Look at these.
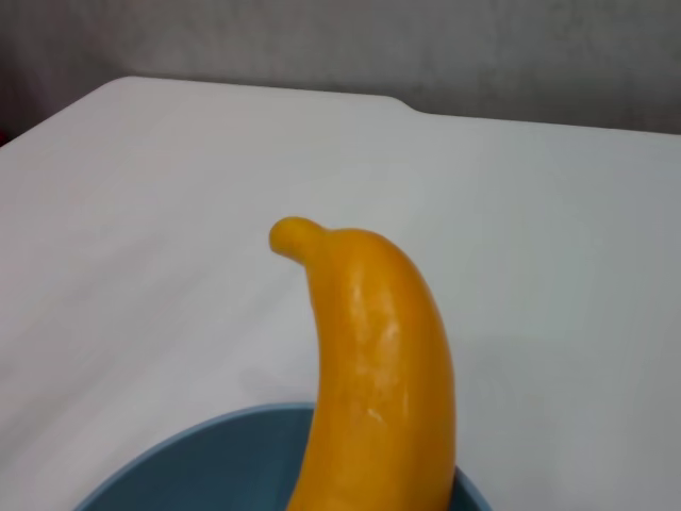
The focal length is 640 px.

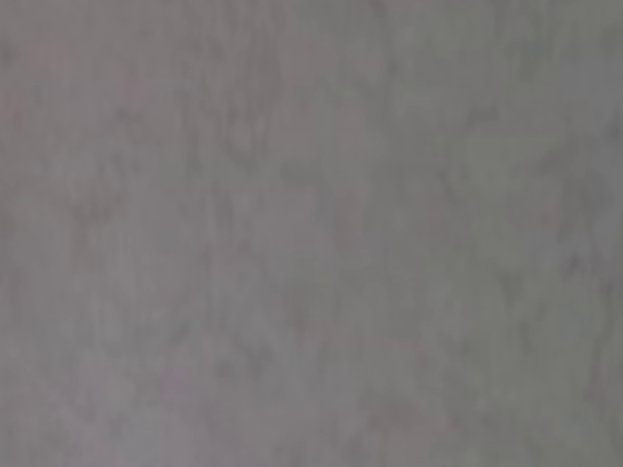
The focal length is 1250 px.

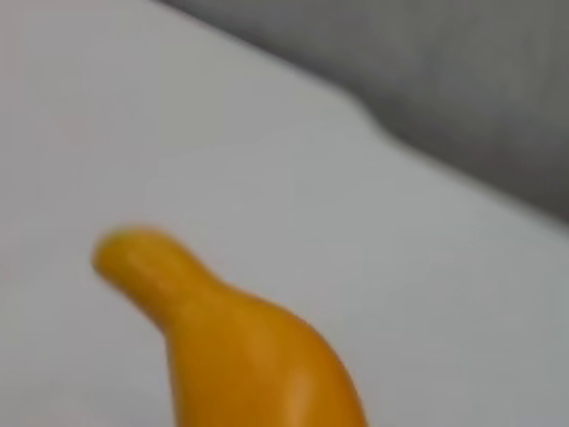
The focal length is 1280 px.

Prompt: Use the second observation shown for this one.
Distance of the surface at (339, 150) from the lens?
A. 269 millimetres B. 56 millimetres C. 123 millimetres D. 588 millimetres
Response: D

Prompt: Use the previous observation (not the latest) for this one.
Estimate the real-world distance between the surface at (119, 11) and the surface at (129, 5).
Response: 6 millimetres

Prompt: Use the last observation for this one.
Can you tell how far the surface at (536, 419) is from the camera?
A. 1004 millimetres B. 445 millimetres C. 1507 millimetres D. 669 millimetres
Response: B

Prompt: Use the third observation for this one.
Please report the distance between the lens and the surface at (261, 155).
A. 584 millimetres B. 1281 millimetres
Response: A

